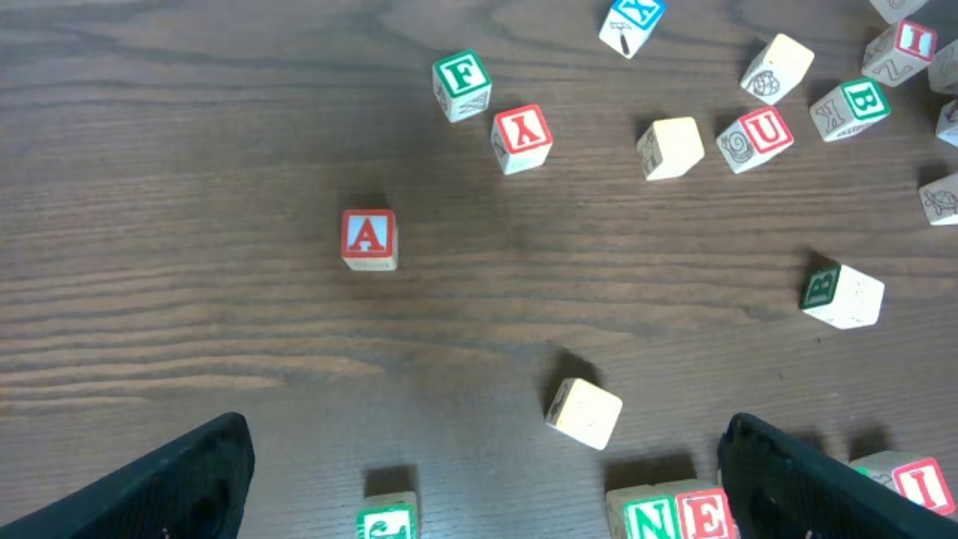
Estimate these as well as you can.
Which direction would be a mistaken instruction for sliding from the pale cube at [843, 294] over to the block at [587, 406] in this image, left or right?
right

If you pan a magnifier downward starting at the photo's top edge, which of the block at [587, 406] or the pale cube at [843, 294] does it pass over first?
the pale cube

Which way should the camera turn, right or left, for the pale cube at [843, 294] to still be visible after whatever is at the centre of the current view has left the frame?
right

